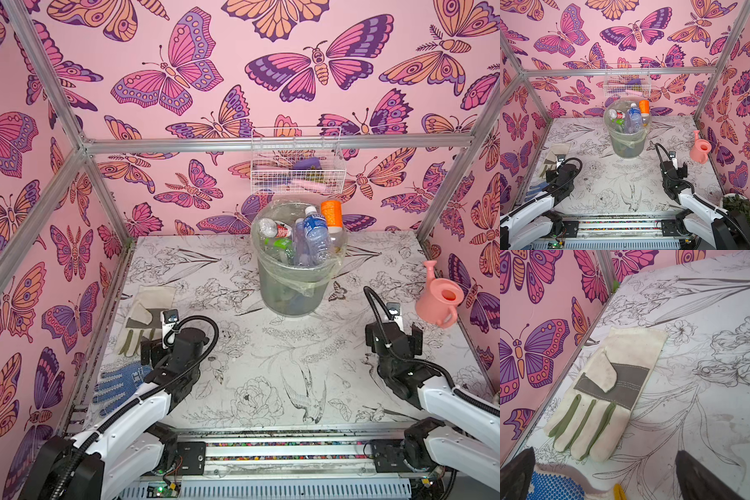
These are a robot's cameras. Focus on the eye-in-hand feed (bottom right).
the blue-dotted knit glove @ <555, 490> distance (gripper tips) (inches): 5
